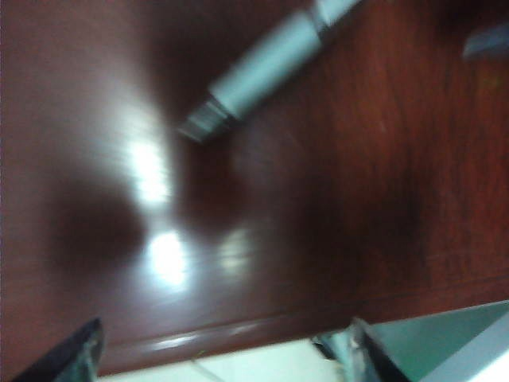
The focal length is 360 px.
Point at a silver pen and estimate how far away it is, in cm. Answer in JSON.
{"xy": [297, 40], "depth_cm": 12.8}
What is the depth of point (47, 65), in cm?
12.1
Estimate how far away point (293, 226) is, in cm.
14.2
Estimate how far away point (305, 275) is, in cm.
14.8
